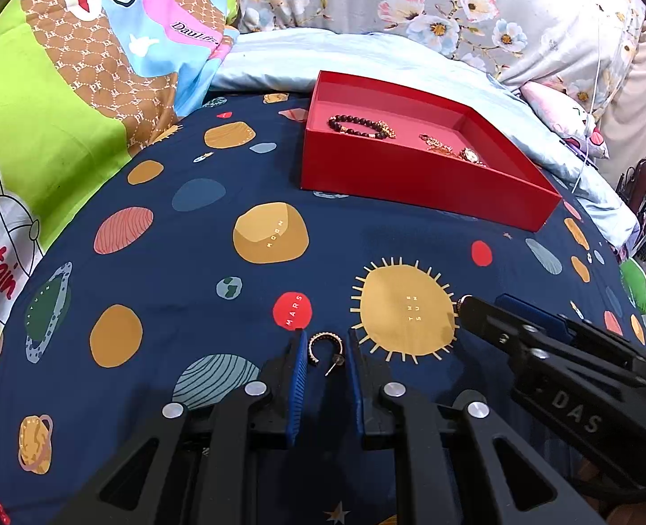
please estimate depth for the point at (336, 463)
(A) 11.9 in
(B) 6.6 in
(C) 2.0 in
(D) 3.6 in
D

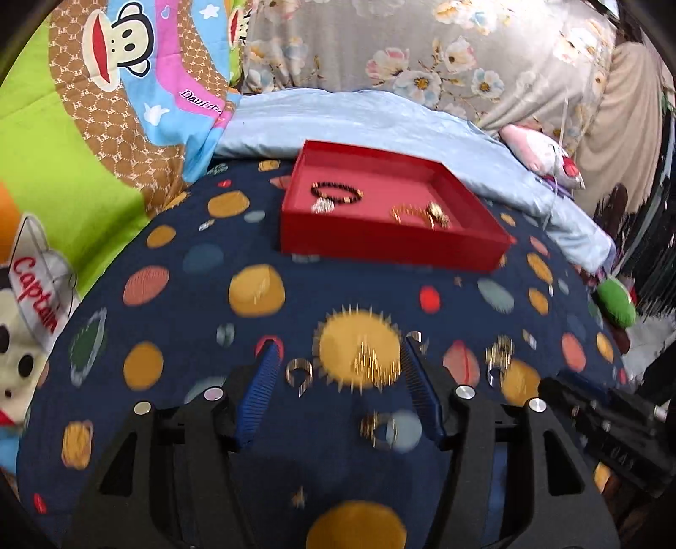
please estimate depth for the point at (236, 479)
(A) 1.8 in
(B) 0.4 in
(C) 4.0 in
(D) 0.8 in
C

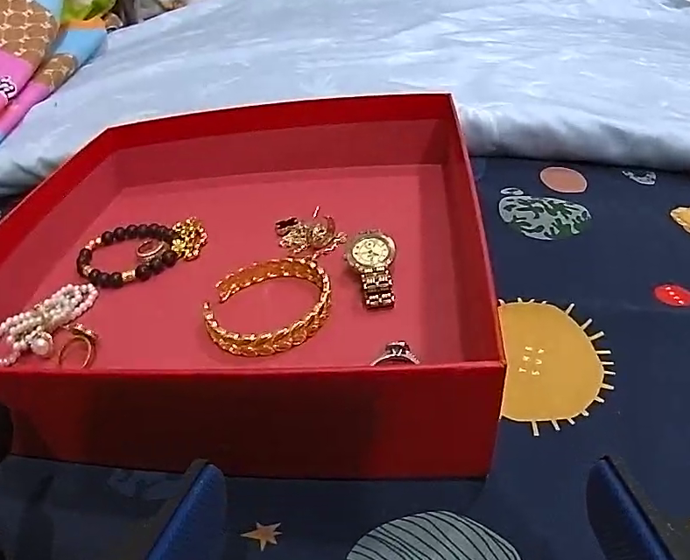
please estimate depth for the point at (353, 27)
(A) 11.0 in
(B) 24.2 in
B

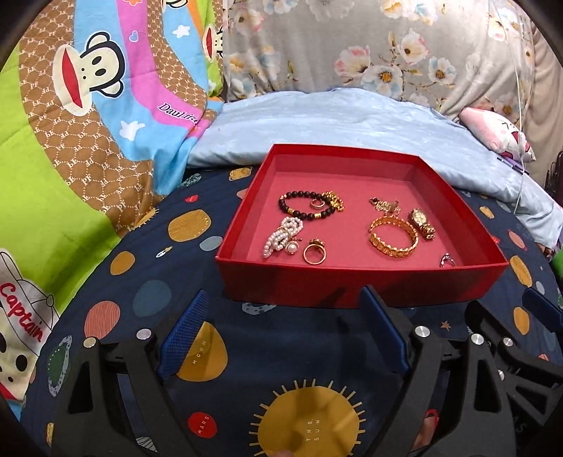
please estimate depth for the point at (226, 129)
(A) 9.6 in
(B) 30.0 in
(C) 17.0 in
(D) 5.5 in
C

